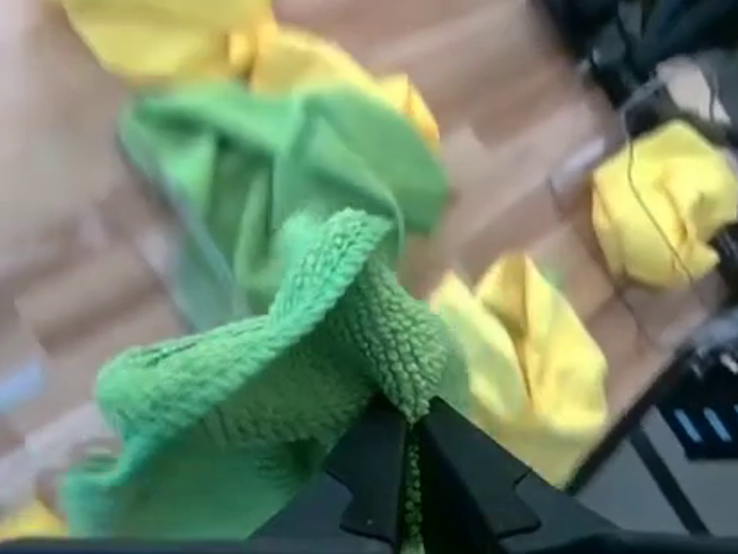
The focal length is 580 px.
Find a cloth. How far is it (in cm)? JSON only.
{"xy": [256, 158], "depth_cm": 43.3}
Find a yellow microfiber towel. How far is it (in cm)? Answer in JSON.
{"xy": [662, 208], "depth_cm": 54.0}
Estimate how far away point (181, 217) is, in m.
0.43
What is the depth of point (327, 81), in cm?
48.9
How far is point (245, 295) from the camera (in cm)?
41.2
